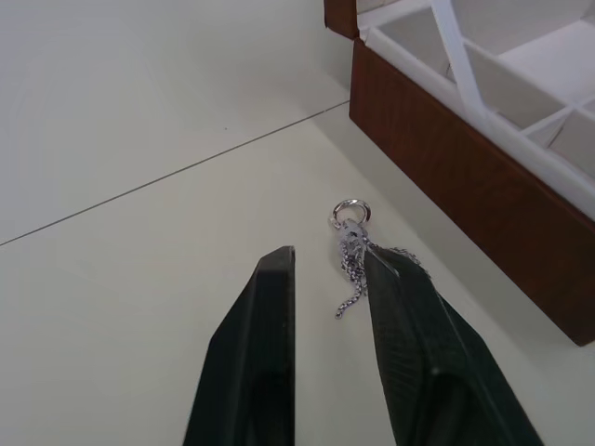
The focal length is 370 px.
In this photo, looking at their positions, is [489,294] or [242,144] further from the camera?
[242,144]

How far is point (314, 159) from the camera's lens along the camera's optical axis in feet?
0.742

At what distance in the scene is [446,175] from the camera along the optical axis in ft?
0.587

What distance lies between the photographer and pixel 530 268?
156 millimetres

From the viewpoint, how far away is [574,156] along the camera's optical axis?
18.6 cm

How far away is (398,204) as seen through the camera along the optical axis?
0.654 ft

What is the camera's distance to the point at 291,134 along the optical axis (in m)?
0.241

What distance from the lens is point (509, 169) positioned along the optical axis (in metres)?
0.145

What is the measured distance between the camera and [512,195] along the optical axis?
14.9 centimetres

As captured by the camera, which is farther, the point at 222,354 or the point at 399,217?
the point at 399,217

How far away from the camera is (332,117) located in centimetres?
24.5

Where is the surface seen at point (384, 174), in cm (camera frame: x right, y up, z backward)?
(5.1, 2.7, -21.3)

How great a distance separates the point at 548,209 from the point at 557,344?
0.060 m

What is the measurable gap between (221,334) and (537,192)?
0.428 ft

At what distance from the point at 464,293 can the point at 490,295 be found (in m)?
0.011

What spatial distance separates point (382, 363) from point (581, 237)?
0.322 feet

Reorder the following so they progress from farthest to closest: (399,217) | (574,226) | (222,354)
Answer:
(399,217), (574,226), (222,354)

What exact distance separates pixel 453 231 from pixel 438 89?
7.0 centimetres

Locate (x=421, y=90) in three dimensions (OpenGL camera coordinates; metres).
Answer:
(0.059, 0.061, -0.173)

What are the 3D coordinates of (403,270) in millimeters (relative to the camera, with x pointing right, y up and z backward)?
(22, -10, -75)

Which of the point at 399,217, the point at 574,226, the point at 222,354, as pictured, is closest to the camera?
the point at 222,354

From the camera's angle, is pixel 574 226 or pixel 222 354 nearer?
pixel 222 354

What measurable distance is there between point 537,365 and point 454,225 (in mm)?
72
